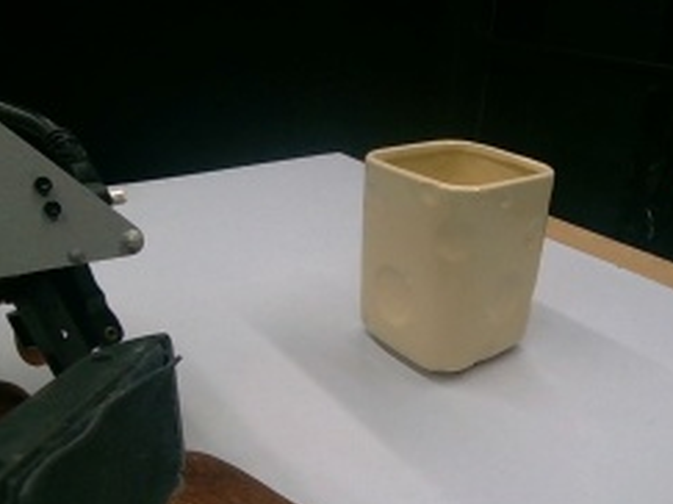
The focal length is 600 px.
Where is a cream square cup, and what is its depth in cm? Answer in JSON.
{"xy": [455, 192], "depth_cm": 27.8}
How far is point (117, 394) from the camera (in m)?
0.071
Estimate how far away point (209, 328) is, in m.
0.371
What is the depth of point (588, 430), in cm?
30.4
